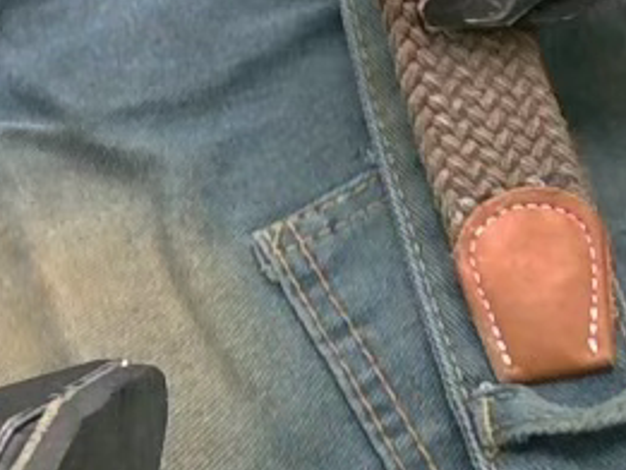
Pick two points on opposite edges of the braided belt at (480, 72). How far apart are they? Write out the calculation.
Physical size ~ 2.8 cm
Edges: (403, 94), (541, 56)
Size in pixels = sqrt((541 - 403)**2 + (94 - 56)**2) = 143 px
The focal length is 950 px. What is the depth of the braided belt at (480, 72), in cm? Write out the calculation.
Depth = focal length * physical size / size in pixels = 950 * 2.8 / 143 = 18.6 cm
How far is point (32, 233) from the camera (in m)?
0.175
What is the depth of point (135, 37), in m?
0.193
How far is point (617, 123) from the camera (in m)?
0.194
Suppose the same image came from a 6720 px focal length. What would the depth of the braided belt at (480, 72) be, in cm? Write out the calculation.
Depth = focal length * physical size / size in pixels = 6720 * 2.8 / 143 = 131.6 cm
